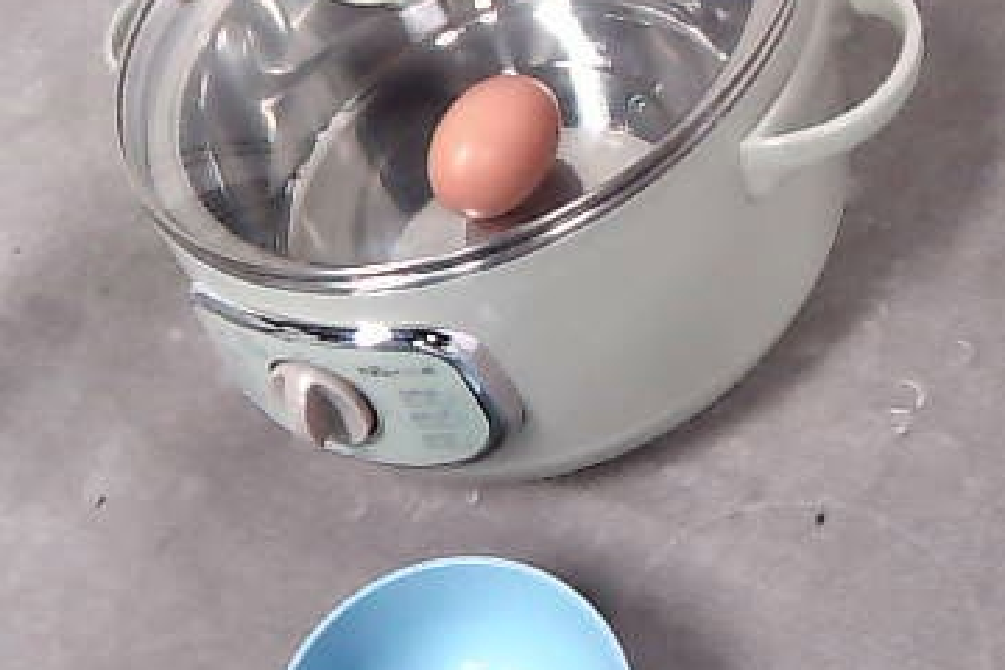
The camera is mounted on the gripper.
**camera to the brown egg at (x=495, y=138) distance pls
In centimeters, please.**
45.3

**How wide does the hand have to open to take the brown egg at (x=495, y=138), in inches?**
1.8

